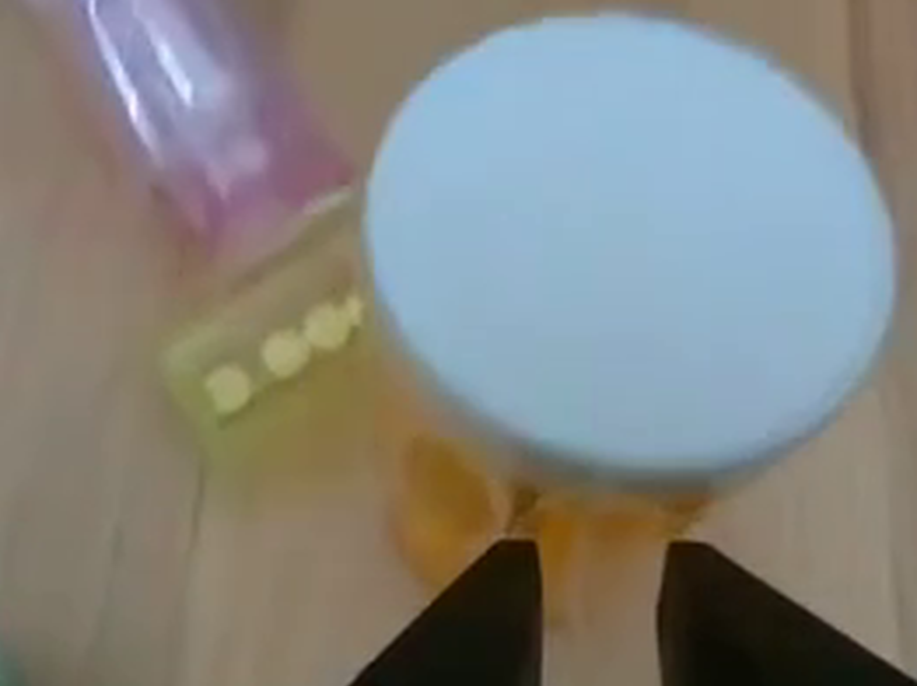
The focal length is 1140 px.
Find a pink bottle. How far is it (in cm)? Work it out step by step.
Position in the image: (194, 99)
Opposite edges: (84, 89), (222, 0)
Size in pixels = √((222 - 84)² + (89 - 0)²) = 164 px
Actual size ≈ 2.4 cm
Distance = focal length × actual size / size in pixels = 1140 × 2.4 / 164 = 16.7 cm
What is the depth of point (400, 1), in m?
0.19
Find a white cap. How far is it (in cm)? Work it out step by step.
Position in the image: (621, 204)
Opposite edges: (369, 252), (890, 252)
Size in pixels = 890 - 369 = 521 px
Actual size ≈ 4.4 cm
Distance = focal length × actual size / size in pixels = 1140 × 4.4 / 521 = 9.6 cm
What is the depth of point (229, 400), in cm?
15.4
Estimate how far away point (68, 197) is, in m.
0.16
